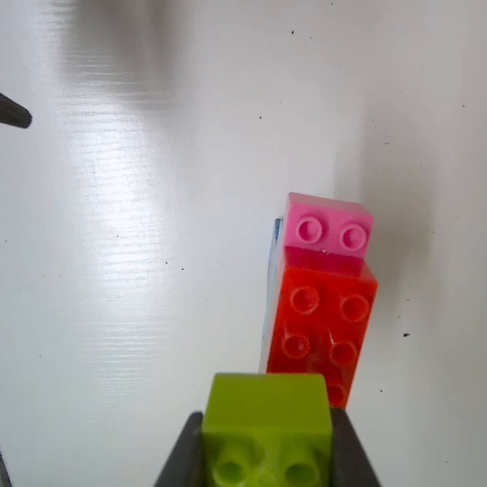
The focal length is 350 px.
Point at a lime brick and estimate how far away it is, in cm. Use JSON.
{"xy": [265, 425], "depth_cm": 7.9}
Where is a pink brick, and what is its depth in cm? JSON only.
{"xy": [327, 224], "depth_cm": 12.4}
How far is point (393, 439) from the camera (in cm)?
27.9
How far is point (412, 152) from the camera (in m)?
0.214
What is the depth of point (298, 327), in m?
0.116
